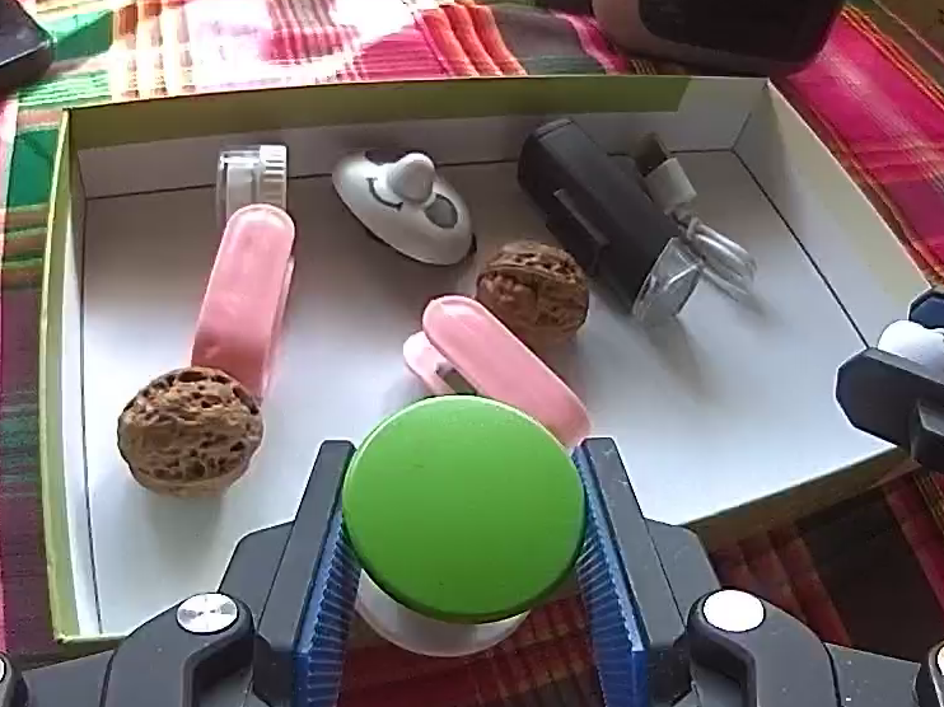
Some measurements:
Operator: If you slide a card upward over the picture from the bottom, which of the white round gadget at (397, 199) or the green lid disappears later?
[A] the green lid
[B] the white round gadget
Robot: B
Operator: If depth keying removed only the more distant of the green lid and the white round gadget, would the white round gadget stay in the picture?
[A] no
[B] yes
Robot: A
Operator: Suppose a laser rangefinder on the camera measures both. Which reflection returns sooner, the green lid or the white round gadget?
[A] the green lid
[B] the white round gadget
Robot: A
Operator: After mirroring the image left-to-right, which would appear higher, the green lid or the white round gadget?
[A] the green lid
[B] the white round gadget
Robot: B
